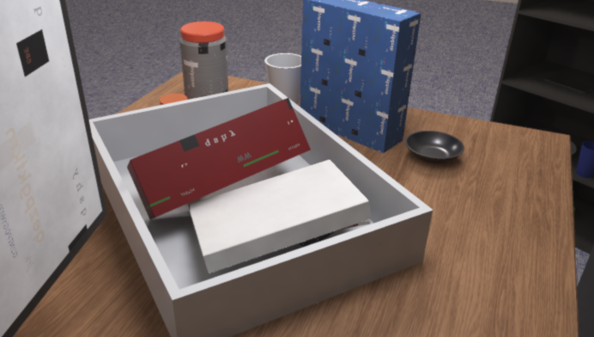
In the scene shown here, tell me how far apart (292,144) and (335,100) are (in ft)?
0.681

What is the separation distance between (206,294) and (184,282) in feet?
0.369

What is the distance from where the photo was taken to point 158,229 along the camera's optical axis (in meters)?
0.682

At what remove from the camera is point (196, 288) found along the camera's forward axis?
0.496 metres

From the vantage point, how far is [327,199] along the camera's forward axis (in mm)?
628

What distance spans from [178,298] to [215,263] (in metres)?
0.098

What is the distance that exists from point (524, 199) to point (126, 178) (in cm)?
56.2

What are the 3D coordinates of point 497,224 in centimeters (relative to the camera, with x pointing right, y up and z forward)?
(25.8, -7.3, 71.6)

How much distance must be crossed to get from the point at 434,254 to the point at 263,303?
232 millimetres

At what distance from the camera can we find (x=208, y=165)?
2.194ft

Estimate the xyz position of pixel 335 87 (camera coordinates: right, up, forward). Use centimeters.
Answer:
(6.1, 13.0, 87.9)

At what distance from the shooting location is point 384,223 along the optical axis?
58.7cm

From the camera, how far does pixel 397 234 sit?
0.601 meters

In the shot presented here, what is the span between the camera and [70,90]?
0.448 metres

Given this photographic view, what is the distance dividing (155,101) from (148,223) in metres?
0.383

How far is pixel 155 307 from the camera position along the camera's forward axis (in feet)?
1.886

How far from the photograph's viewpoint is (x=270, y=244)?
0.592 meters

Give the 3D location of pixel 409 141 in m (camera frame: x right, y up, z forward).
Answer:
(0.176, 0.042, 0.867)
